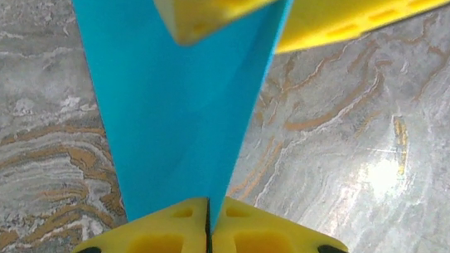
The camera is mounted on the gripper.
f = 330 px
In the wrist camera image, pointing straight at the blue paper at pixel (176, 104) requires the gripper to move up.
